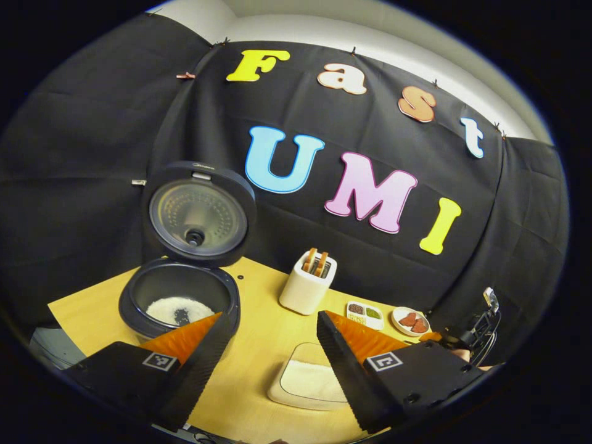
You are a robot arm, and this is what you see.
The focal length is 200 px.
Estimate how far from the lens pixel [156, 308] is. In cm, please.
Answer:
32.4
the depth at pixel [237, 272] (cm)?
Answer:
70.4
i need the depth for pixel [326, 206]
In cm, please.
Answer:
79.6
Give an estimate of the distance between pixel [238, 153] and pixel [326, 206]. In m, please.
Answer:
0.461
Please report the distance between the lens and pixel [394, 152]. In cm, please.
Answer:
73.3
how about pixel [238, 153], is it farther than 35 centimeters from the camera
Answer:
yes
